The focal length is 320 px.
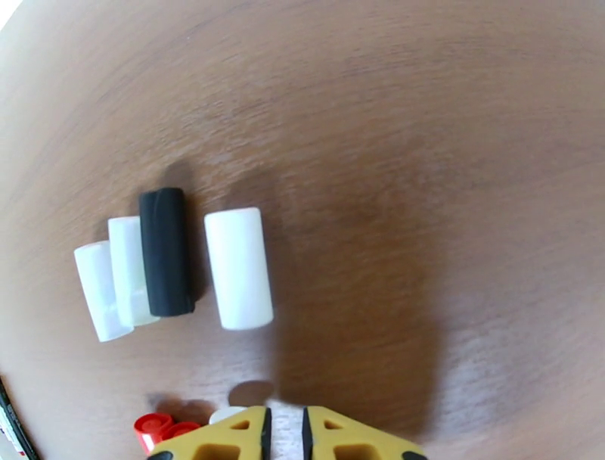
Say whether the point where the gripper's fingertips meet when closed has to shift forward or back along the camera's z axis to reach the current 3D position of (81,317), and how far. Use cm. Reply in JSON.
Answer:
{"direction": "forward", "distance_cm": 3.2}

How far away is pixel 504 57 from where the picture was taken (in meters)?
0.066

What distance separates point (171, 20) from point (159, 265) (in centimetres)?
9.7

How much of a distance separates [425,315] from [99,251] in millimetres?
112

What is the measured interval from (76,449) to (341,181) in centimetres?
24.7

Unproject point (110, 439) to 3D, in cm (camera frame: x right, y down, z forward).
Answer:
(-10.5, 10.5, 13.4)

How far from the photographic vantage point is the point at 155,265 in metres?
0.090

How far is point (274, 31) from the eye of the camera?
8.4 cm

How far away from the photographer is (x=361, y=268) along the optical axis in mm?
88

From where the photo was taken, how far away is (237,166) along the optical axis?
93mm

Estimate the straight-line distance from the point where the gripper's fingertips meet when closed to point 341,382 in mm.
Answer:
16

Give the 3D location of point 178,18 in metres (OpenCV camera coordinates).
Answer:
(-0.045, -0.092, 0.091)

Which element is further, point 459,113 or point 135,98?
point 135,98

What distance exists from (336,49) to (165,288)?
0.089 m

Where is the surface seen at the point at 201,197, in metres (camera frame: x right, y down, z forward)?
(-0.029, -0.018, 0.097)

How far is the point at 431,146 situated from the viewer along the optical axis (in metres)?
0.078

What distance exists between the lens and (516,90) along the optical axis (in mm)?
67

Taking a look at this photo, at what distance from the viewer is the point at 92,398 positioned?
13.1 cm

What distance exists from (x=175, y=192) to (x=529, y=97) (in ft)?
0.378

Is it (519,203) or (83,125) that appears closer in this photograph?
(519,203)

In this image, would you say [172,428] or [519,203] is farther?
[172,428]

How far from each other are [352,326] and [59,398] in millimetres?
193

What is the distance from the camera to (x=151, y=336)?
110 mm

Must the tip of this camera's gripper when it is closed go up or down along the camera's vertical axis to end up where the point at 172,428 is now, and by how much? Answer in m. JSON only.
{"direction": "down", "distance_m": 0.020}

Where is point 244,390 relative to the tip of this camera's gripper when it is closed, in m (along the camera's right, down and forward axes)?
(-0.020, -0.002, 0.013)
